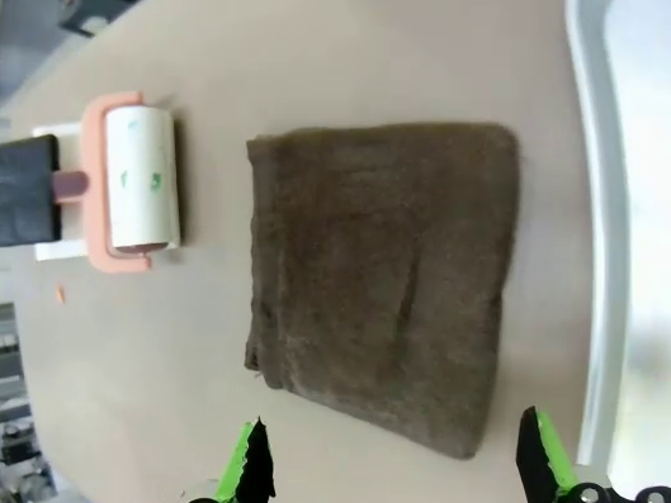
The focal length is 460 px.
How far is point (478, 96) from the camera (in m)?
0.200
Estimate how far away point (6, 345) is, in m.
1.674
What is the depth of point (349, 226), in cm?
24.7
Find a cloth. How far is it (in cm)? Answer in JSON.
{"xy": [382, 226], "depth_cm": 23.5}
